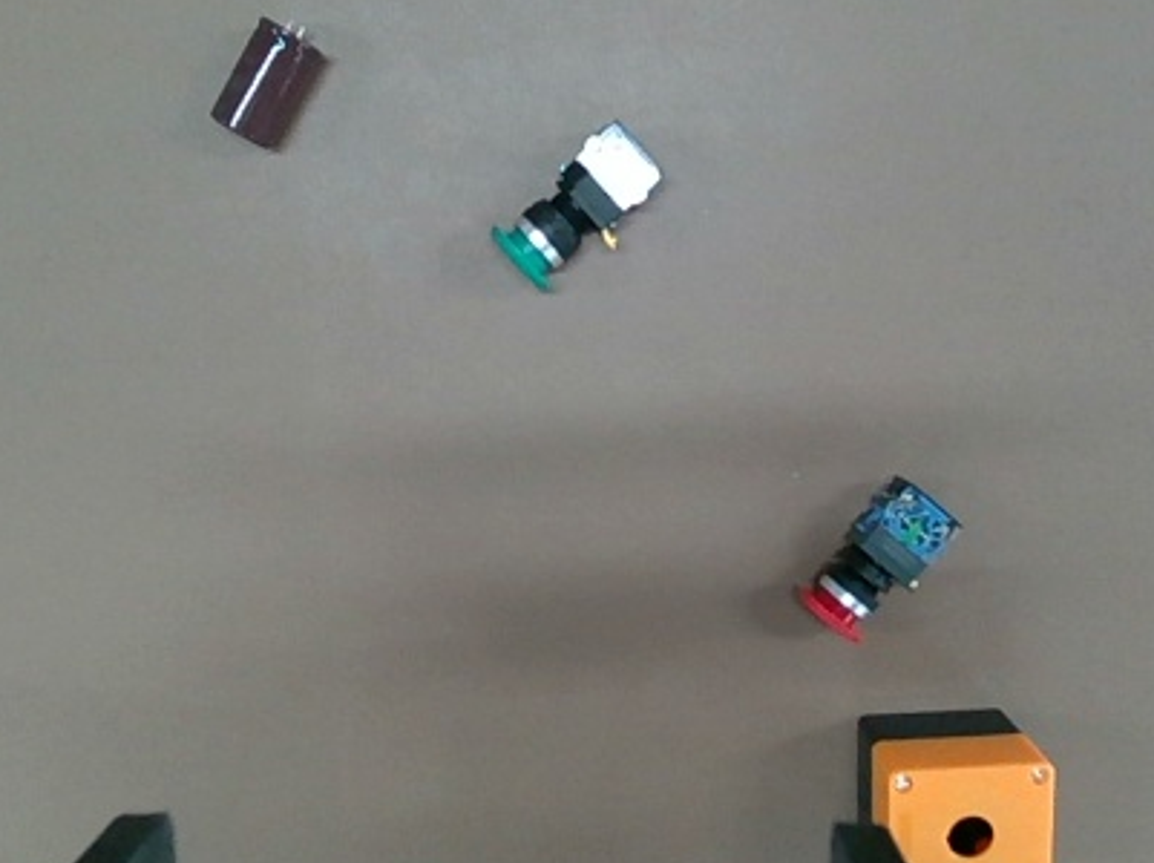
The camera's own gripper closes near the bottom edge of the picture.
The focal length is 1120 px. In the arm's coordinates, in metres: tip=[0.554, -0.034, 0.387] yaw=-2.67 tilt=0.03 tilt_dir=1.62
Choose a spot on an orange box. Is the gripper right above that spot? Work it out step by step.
Orange box: pixel (959, 783)
Where the gripper would land: (566, 449)
Error right in the image ≈ 0.180 m
Error up in the image ≈ -0.150 m
Image right, in the arm's axes = (cos(yaw), sin(yaw)) = (cos(-2.67), sin(-2.67)) = (-0.891, -0.454)
Image up, in the arm's axes = (-sin(yaw), cos(yaw)) = (0.454, -0.891)
Move = error right × image right + error up × image up = 0.180 × (-0.891, -0.454) + (-0.150) × (0.454, -0.891) = (-0.228, 0.052) m
New position = tip + move = (0.554, -0.034) + (-0.228, 0.052) = (0.326, 0.018) m
Length of the move = √((-0.228)² + 0.052²) = 0.234 m
Lined up (within 0.02 m)? 0.234 ≥ 0.02, so no
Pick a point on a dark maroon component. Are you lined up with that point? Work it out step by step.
Dark maroon component: pixel (274, 76)
Where the gripper would land: (566, 449)
Error right in the image ≈ -0.127 m
Error up in the image ≈ 0.175 m
Image right, in the arm's axes = (cos(yaw), sin(yaw)) = (cos(-2.67), sin(-2.67)) = (-0.891, -0.454)
Image up, in the arm's axes = (-sin(yaw), cos(yaw)) = (0.454, -0.891)
Move = error right × image right + error up × image up = -0.127 × (-0.891, -0.454) + 0.175 × (0.454, -0.891) = (0.193, -0.098) m
New position = tip + move = (0.554, -0.034) + (0.193, -0.098) = (0.747, -0.132) m
Length of the move = √(0.193² + (-0.098)²) = 0.216 m
Lined up (within 0.02 m)? 0.216 ≥ 0.02, so no
